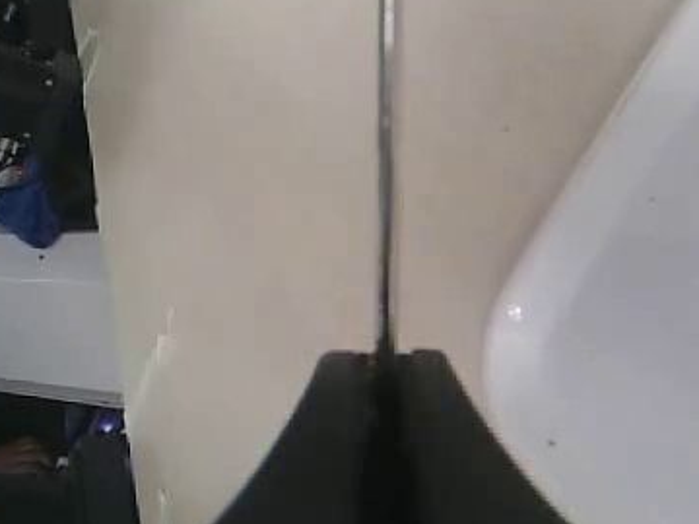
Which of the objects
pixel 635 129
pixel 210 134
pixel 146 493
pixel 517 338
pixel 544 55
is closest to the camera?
pixel 635 129

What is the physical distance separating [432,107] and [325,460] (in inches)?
12.10

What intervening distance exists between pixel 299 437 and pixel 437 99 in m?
0.301

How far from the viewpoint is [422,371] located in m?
0.111

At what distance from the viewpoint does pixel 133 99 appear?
85.9 cm

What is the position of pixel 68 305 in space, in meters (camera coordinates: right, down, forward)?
(-0.402, 0.060, 1.404)

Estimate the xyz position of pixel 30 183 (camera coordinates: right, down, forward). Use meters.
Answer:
(-0.420, -0.105, 1.272)

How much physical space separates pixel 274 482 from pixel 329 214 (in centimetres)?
35.9

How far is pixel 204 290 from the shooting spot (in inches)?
22.16

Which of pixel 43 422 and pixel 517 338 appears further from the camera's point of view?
pixel 43 422

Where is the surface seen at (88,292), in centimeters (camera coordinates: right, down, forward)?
(-37.4, 4.1, 140.0)

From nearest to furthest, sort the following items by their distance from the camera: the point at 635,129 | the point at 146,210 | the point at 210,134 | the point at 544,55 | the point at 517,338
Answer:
the point at 635,129 < the point at 517,338 < the point at 544,55 < the point at 210,134 < the point at 146,210

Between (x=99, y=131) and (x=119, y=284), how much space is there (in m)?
0.274

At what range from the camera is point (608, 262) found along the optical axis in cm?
27.1

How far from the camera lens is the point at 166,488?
530mm

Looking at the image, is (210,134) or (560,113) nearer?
(560,113)

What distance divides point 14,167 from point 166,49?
482 mm

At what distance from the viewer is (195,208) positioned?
0.618m

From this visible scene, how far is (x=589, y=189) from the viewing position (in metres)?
0.277

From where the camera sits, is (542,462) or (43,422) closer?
(542,462)

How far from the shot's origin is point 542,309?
0.287 meters

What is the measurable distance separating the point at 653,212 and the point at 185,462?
32.7 centimetres

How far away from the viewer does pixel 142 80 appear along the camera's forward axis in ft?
2.792
